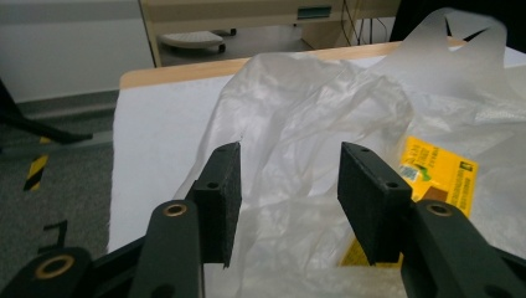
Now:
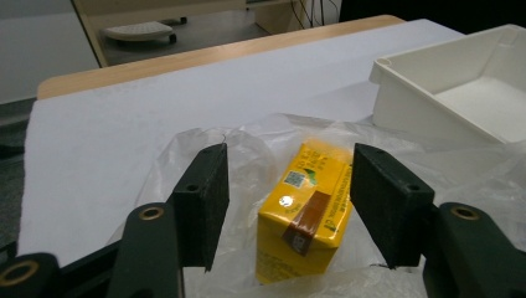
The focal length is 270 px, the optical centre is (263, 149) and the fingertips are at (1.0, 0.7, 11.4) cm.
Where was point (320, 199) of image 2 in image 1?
[437, 196]
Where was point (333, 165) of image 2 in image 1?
[444, 161]
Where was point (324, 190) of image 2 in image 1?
[440, 186]
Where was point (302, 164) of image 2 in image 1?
[412, 159]
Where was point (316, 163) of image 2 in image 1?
[427, 158]
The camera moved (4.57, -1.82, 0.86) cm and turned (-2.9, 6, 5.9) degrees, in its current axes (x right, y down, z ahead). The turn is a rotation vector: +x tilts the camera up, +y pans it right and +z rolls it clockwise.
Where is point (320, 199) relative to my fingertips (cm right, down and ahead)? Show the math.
Same point in image 1: (437, 196)
Lens distortion: small
Without the rotation = (437, 196) rotated by (2.9, -6, -5.9) degrees = (401, 164)
Shift in x = 401 - 320 = 81 px
Pixels from centre = 401 - 263 = 138 px
Depth = (focal length * move right - pixels from centre * move ahead) / shift = (270 * 4.57 - 138 * 0.86) / 81 = (1233.9 - 118.68) / 81 = 1115.22 / 81 = 13.8 cm
Right of the camera = (x - centre x) * depth / focal length = (320 - 263) * 13.8 / 270 = 2.9 cm
Down from the camera = (y - centre y) * depth / focal length = (199 - 149) * 13.8 / 270 = 2.6 cm
From the fingertips = (right, down, depth) - fingertips = (2.9, 2.6, 13.8) - (1.0, 0.7, 11.4) = (1.9, 1.9, 2.4) cm
Would the fingertips close on that exact spot? no
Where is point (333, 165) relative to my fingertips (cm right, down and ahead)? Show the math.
Same point in image 1: (444, 161)
Lens distortion: small
Without the rotation = (444, 161) rotated by (2.9, -6, -5.9) degrees = (405, 131)
Shift in x = 405 - 333 = 72 px
Pixels from centre = 405 - 263 = 142 px
Depth = (focal length * move right - pixels from centre * move ahead) / shift = (270 * 4.57 - 142 * 0.86) / 72 = (1233.9 - 122.12) / 72 = 1111.78 / 72 = 15.4 cm
Right of the camera = (x - centre x) * depth / focal length = (333 - 263) * 15.4 / 270 = 4.0 cm
Down from the camera = (y - centre y) * depth / focal length = (165 - 149) * 15.4 / 270 = 0.9 cm
From the fingertips = (right, down, depth) - fingertips = (4.0, 0.9, 15.4) - (1.0, 0.7, 11.4) = (3.0, 0.2, 4.0) cm
Would the fingertips close on that exact spot? no
